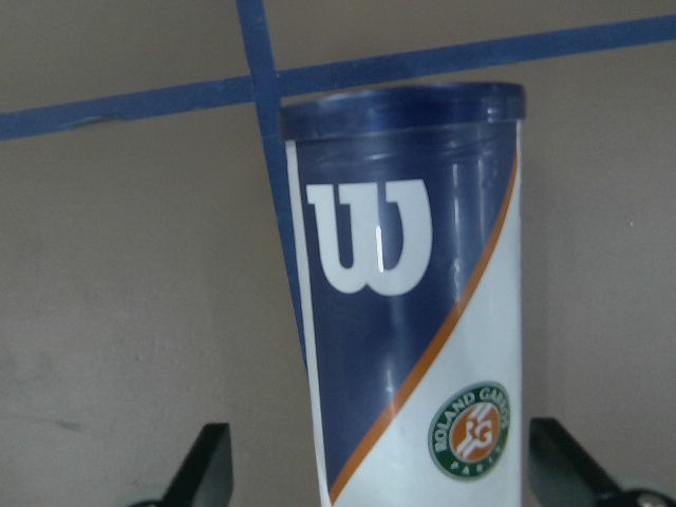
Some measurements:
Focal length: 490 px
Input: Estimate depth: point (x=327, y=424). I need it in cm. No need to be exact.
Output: It's 16 cm away.
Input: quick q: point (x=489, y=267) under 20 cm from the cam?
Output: yes
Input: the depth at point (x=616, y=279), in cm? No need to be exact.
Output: It's about 22 cm away.
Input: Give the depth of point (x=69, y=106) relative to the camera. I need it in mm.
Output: 185 mm.
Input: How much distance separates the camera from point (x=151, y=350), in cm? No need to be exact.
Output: 21 cm, roughly.
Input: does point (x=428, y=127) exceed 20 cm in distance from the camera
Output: no
